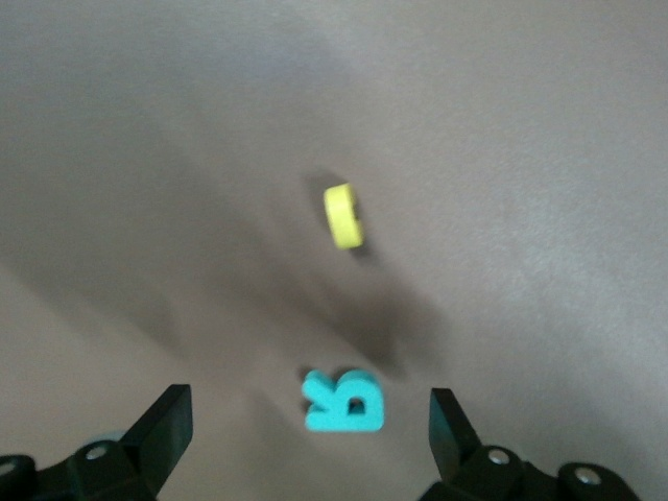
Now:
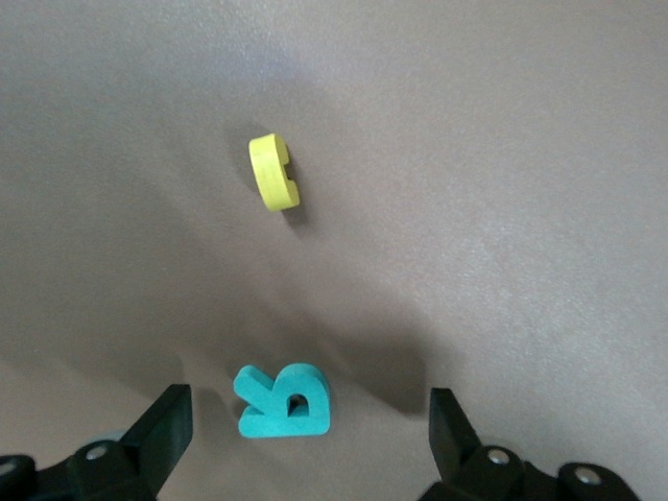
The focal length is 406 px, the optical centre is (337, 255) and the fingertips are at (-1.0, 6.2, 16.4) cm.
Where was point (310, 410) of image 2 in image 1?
[366, 410]
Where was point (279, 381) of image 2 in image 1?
[340, 385]
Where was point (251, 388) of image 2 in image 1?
[315, 390]
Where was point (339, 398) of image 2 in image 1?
[392, 400]
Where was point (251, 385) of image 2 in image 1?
[316, 388]
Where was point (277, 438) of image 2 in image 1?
[337, 432]
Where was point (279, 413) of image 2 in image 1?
[339, 412]
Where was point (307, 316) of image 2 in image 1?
[367, 331]
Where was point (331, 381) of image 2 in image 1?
[385, 386]
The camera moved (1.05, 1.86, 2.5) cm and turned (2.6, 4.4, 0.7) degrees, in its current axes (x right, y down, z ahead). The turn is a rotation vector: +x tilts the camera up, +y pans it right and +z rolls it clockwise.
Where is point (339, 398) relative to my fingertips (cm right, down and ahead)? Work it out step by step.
Same point in image 1: (392, 400)
Lens distortion: small
Without the rotation = (392, 400) rotated by (-2.6, -4.4, -0.7) degrees = (363, 419)
Shift in x = 363 - 339 = 24 px
Pixels from centre = 363 - 337 = 26 px
Depth = (focal length × move right - pixels from centre × move ahead) / shift = (406 × 1.05 - 26 × 2.5) / 24 = (426.3 - 65) / 24 = 361.3 / 24 = 15.1 cm
Right of the camera = (x - centre x) × depth / focal length = (339 - 337) × 15.1 / 406 = 0.1 cm
Down from the camera = (y - centre y) × depth / focal length = (398 - 255) × 15.1 / 406 = 5.3 cm
Offset = (right, down, depth) - fingertips = (0.1, 5.3, 15.1) - (-1.0, 6.2, 16.4) = (1.1, -0.9, -1.3) cm
Would the fingertips close on that exact spot? maybe
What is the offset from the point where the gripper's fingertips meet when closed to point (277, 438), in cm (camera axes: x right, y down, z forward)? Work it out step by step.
Same point in image 1: (337, 432)
Lens distortion: small
Without the rotation = (337, 432) rotated by (-2.6, -4.4, -0.7) degrees = (308, 455)
Shift in x = 308 - 277 = 31 px
Pixels from centre = 308 - 337 = -29 px
Depth = (focal length × move right - pixels from centre × move ahead) / shift = (406 × 1.05 - (-29) × 2.5) / 31 = (426.3 - (-72.5)) / 31 = 498.8 / 31 = 16.1 cm
Right of the camera = (x - centre x) × depth / focal length = (277 - 337) × 16.1 / 406 = -2.4 cm
Down from the camera = (y - centre y) × depth / focal length = (438 - 255) × 16.1 / 406 = 7.3 cm
Offset = (right, down, depth) - fingertips = (-2.4, 7.3, 16.1) - (-1.0, 6.2, 16.4) = (-1.4, 1.1, -0.3) cm
Would the fingertips close on that exact spot? maybe
